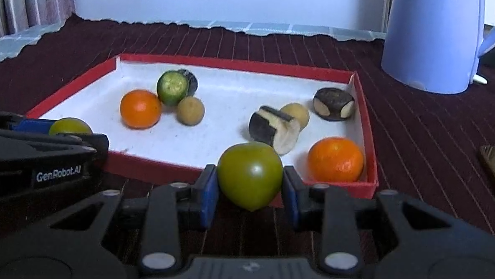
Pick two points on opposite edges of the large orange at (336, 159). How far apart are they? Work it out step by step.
Real size: about 4.3 cm
Endpoints: (307, 159), (364, 159)
Size in the image = 364 - 307 = 57 px
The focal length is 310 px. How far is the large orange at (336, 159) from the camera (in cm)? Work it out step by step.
Depth = focal length * real size / size in the image = 310 * 4.3 / 57 = 23.4 cm
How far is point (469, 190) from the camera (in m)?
0.21
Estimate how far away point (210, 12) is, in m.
0.99
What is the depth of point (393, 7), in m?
0.42
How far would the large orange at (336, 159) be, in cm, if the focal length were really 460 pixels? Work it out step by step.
Depth = focal length * real size / size in the image = 460 * 4.3 / 57 = 34.7 cm
